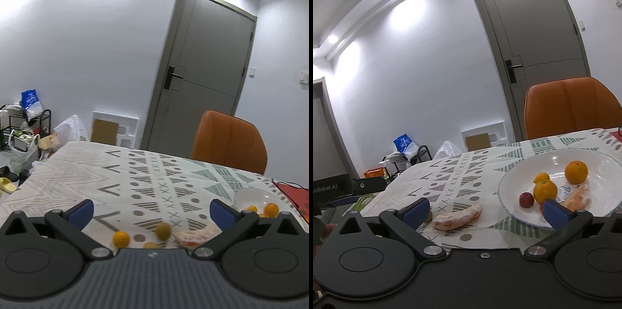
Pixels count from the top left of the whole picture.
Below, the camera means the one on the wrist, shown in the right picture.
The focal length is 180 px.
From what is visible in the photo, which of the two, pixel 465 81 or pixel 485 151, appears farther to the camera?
pixel 465 81

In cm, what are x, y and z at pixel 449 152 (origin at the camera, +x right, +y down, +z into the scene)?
(-18.2, -2.3, 177.4)

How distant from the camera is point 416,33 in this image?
1563 millimetres

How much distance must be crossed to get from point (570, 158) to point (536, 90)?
505 mm

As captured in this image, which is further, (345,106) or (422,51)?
(345,106)

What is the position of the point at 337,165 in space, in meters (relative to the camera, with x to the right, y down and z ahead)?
(-2.045, 0.167, 2.215)

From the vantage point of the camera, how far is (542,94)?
0.687m

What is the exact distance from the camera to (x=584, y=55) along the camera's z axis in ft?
3.996

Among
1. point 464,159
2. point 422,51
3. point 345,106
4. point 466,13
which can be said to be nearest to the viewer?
point 464,159

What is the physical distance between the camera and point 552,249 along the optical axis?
53 millimetres

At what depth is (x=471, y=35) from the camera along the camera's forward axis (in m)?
1.458

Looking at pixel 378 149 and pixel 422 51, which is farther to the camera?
pixel 378 149

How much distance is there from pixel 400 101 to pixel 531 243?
209.1 cm

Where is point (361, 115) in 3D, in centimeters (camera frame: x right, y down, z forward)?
(-153.3, -54.5, 217.4)

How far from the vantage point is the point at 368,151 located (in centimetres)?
238.5

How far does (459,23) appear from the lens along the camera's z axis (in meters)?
1.430

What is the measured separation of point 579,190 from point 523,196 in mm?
86

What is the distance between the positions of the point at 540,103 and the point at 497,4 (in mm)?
1378

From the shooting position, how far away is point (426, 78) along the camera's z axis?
1.754m

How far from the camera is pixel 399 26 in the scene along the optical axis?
61.61 inches

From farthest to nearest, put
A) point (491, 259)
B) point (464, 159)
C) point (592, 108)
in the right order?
point (592, 108) > point (464, 159) > point (491, 259)

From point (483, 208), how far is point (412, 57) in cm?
192.9

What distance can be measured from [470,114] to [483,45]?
0.717 meters
